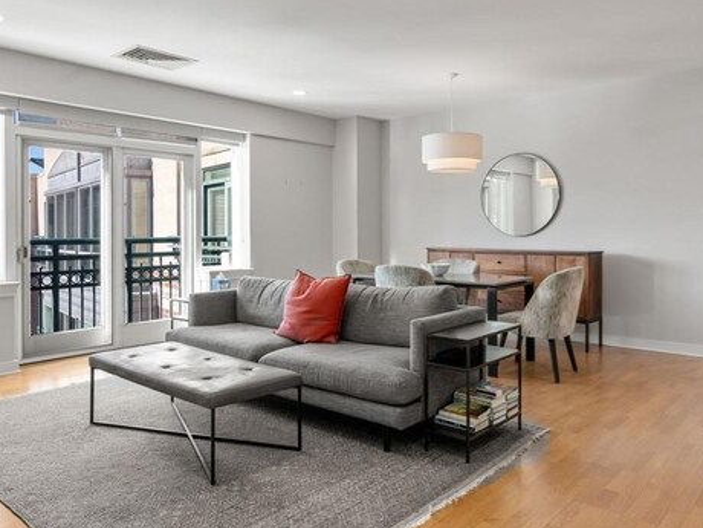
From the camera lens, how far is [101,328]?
17.4 ft

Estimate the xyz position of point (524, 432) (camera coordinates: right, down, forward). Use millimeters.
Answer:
(930, 900, 3079)

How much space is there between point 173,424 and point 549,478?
198cm

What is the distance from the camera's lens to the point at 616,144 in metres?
5.33

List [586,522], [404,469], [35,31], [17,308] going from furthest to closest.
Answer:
[17,308] > [35,31] > [404,469] > [586,522]

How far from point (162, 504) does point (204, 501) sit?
159 millimetres

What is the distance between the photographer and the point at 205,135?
5.88 m

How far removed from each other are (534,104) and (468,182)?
1092 millimetres

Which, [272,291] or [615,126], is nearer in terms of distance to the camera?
[272,291]

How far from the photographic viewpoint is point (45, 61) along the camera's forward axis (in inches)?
177

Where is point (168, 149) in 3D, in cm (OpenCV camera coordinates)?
(-181, -114, 564)

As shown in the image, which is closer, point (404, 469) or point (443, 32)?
point (404, 469)

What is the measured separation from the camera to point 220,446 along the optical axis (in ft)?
9.45

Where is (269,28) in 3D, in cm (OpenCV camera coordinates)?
(-56, -161, 385)

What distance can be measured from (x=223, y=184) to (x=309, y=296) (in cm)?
319

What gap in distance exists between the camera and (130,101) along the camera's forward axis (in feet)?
16.6

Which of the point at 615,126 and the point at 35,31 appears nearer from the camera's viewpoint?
the point at 35,31

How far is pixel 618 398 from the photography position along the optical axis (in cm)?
370

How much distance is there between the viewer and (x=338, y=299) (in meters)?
3.57

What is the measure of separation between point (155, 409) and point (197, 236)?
8.82ft

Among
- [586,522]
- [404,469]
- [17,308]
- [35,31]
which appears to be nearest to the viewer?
[586,522]

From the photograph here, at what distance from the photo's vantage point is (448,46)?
423 cm

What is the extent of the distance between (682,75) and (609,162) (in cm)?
93
